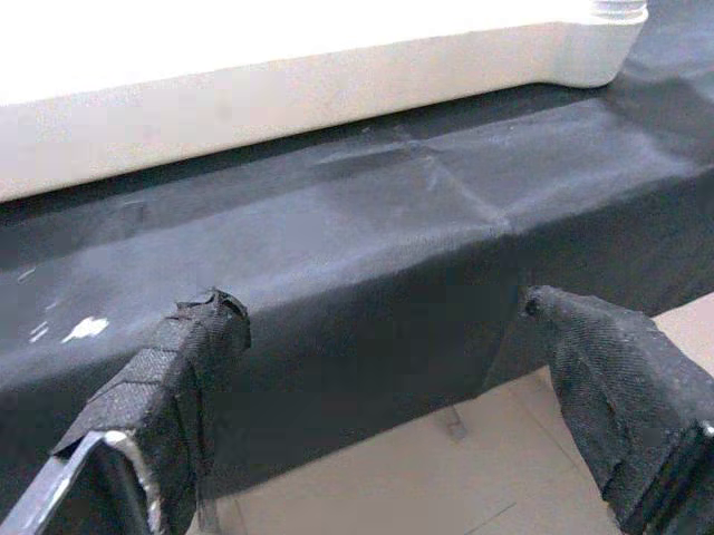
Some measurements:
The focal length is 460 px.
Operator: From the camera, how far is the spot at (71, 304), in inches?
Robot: Roughly 7 inches from the viewpoint.
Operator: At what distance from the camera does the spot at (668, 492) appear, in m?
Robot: Estimated at 0.07 meters.
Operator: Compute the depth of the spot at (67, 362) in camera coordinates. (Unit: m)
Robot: 0.16 meters.
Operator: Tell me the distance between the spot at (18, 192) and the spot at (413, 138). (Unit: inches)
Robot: I get 8 inches.
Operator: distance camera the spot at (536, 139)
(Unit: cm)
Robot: Looks like 24 centimeters.
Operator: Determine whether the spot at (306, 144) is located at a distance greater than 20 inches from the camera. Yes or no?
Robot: No.
